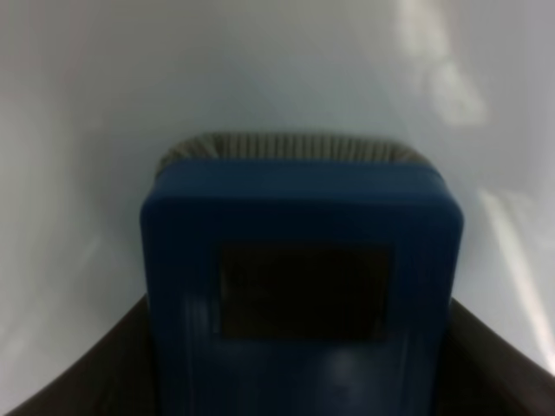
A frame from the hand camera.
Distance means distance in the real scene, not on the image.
Let me check the distance from pixel (528, 213) to pixel (48, 198). A rough figure will do.
Answer:
107 millimeters
What is the distance between the camera and pixel (528, 213)? A rough figure will do.
Answer:
119 millimeters
distance camera pixel (48, 198)
A rough figure will do.
Answer:
119 millimeters
Depth to pixel (127, 240), please. A rough figure will do.
Answer:
123 millimeters
Estimate depth: pixel (3, 282). A rough figure will do.
Answer:
128 millimeters
Work out how far pixel (502, 284) is from the camera's viewpoint. A rough figure will do.
Answer:
126 millimeters
